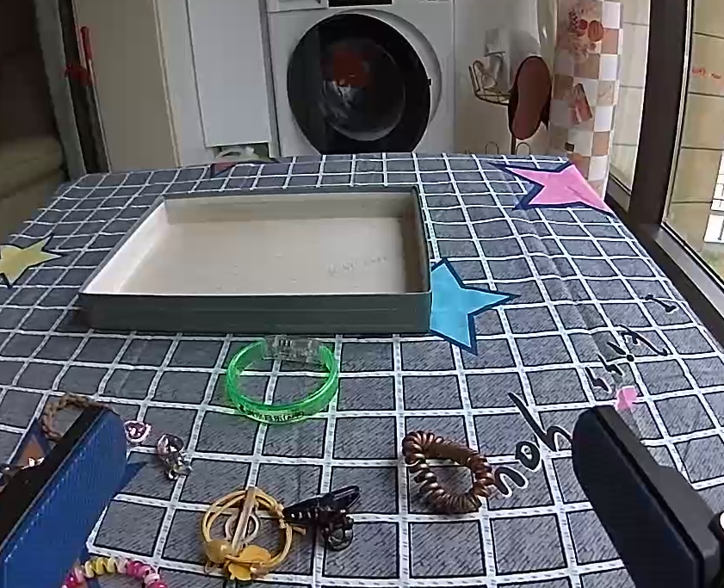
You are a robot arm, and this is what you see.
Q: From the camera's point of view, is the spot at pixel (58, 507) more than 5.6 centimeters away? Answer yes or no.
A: Yes.
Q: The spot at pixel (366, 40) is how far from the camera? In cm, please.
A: 141.2
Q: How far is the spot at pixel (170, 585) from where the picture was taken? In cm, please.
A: 22.8
